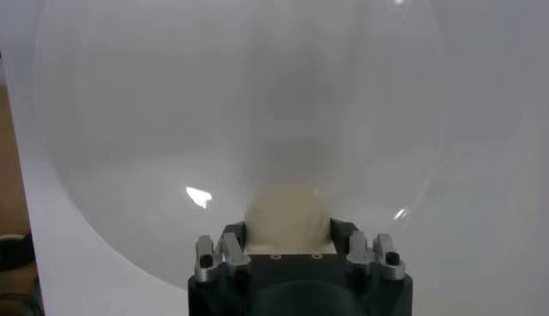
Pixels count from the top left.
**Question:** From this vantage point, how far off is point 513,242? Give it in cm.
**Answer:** 29.1 centimeters

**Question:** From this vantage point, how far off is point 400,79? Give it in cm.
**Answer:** 24.0 centimeters

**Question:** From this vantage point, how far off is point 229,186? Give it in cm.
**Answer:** 24.5 centimeters

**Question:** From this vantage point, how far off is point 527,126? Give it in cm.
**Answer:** 27.0 centimeters

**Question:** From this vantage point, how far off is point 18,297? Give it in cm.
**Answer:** 92.5 centimeters

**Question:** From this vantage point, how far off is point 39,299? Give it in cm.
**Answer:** 92.9 centimeters

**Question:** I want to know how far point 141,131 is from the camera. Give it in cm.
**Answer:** 22.8 centimeters

